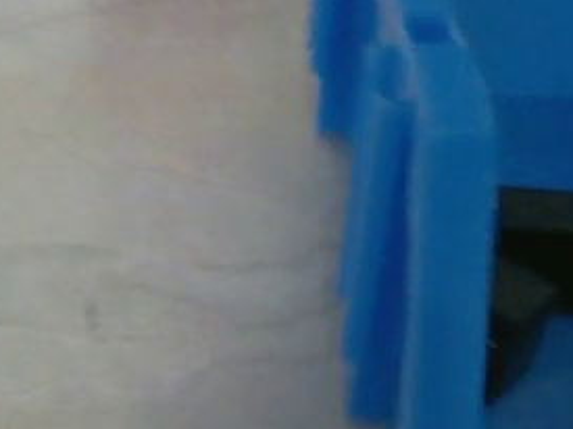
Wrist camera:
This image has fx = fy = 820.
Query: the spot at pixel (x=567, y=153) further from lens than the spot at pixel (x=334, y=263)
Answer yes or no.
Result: Yes
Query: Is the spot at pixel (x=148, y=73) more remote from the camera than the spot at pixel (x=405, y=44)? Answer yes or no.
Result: Yes
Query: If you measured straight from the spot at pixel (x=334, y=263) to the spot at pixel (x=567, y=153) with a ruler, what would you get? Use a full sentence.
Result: Measured point to point, the spot at pixel (x=334, y=263) and the spot at pixel (x=567, y=153) are 0.106 meters apart.
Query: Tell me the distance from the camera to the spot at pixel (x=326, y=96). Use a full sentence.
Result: Measured from the camera, the spot at pixel (x=326, y=96) is 0.315 meters away.
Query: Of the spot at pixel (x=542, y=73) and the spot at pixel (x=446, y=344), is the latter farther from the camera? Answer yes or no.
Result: No
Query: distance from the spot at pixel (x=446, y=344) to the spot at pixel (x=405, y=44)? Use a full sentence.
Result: Between the spot at pixel (x=446, y=344) and the spot at pixel (x=405, y=44), the distance is 0.056 meters.
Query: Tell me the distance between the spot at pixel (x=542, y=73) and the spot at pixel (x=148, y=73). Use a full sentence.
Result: The distance separating the spot at pixel (x=542, y=73) and the spot at pixel (x=148, y=73) is roughly 0.161 meters.
